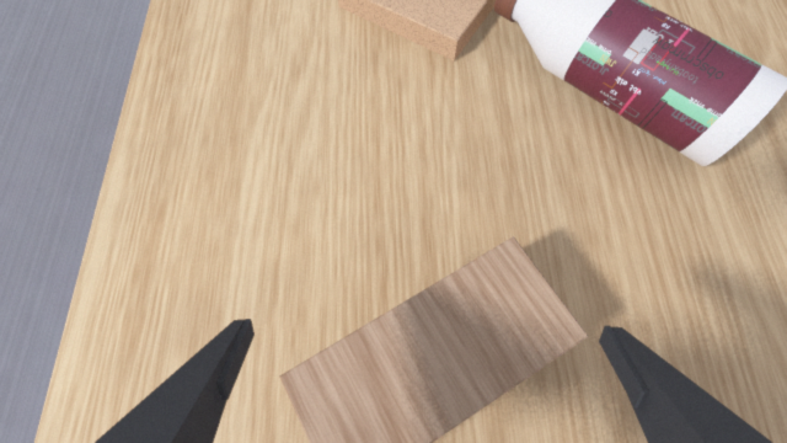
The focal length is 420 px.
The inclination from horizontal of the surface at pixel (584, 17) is 35 deg.
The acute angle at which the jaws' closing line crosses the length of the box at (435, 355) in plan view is 32 deg.
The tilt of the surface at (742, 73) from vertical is 85 deg.
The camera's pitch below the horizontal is 68 deg.
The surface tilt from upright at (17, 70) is 0 deg.
